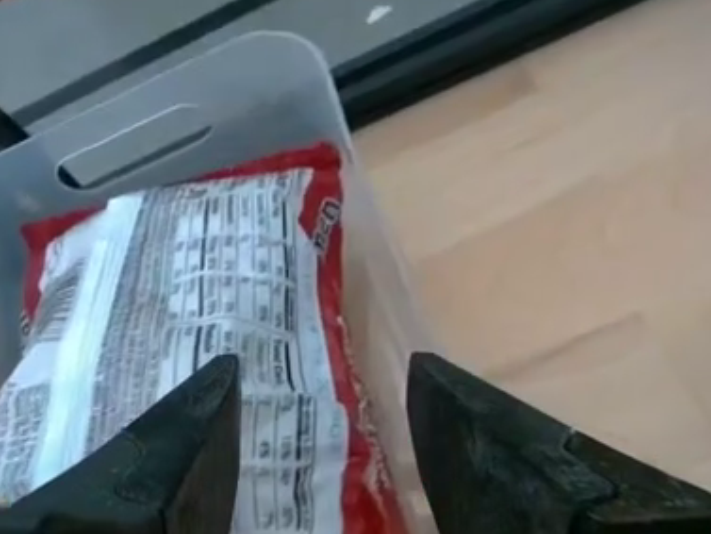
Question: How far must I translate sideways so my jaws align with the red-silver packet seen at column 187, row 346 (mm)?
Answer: Looks like 31mm to the left.

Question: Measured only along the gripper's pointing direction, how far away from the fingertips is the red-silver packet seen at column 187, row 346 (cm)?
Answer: Around 3.9cm forward.

